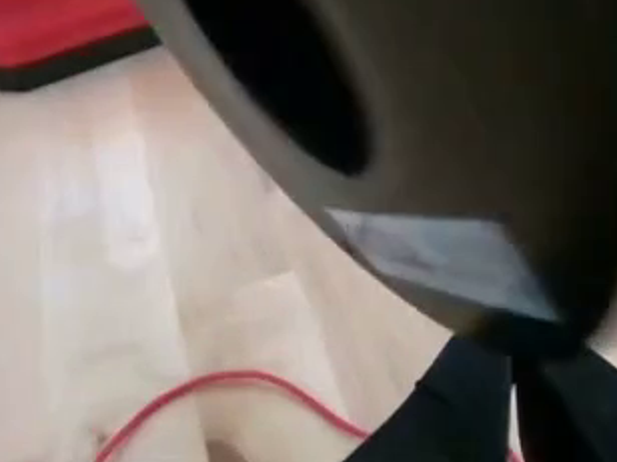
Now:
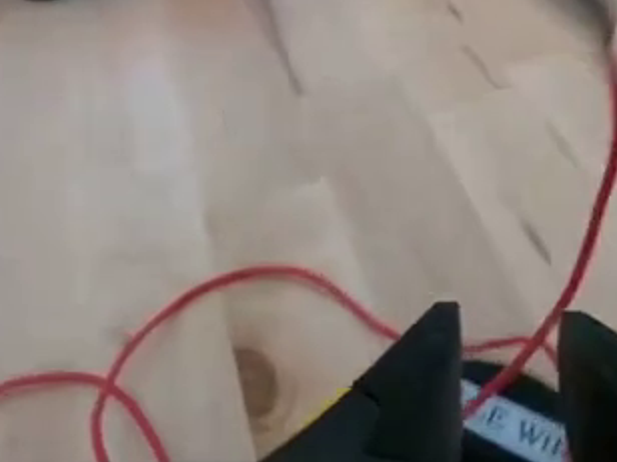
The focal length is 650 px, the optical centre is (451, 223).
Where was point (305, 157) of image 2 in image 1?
[275, 253]
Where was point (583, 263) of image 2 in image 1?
hidden
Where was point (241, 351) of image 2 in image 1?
[216, 451]
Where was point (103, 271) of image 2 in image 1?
[76, 371]
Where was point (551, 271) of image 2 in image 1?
hidden
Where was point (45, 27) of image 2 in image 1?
[17, 118]
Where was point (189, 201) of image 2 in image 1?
[162, 298]
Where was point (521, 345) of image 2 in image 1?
hidden
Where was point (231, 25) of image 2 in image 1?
[203, 119]
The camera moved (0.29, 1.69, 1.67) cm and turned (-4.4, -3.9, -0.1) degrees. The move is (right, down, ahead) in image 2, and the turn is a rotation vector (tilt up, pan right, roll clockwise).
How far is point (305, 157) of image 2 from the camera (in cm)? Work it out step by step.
Match in image 1: (275, 253)
Lens distortion: small
Without the rotation = (275, 253) rotated by (4.4, 3.9, 0.1) degrees = (322, 203)
Shift in y = 203 - 157 = 46 px
Pixels from centre = 203 - 223 = -20 px
Depth = (focal length × move down - pixels from centre × move ahead) / shift = (650 × 1.69 - (-20) × 1.67) / 46 = (1098.5 - (-33.4)) / 46 = 1131.9 / 46 = 24.6 cm
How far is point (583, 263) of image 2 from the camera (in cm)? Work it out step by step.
Match in image 1: hidden, so can't triangulate
Depth by eye ≈ 20.7 cm
